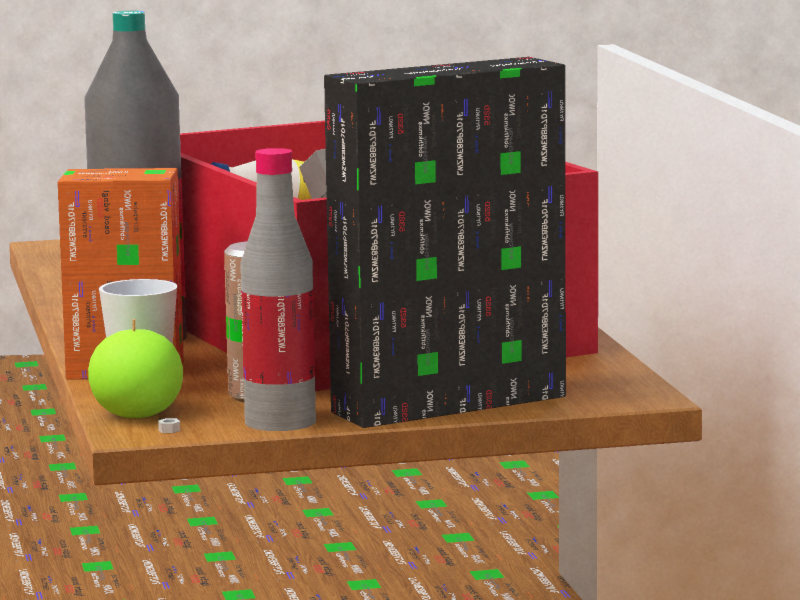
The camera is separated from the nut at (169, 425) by 2.32m.
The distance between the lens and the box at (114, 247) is 2.47m.
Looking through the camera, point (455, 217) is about 2.33m away.
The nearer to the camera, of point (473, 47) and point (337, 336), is point (337, 336).
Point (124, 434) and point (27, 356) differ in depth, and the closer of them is point (124, 434).
